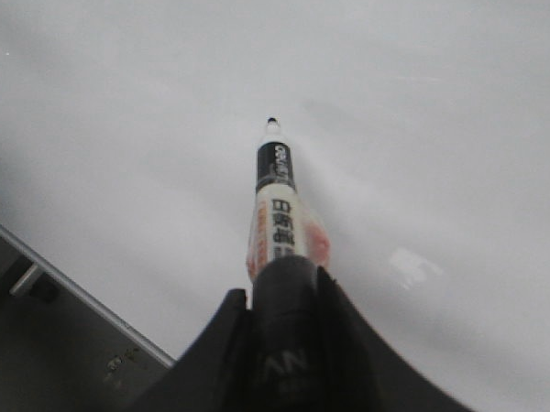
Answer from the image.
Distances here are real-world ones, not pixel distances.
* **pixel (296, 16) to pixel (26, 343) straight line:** 1233 mm
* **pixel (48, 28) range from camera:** 325 mm
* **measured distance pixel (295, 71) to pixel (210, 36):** 57 mm
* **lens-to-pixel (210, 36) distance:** 251 mm
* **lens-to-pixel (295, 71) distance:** 231 mm
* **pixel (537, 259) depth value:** 201 mm
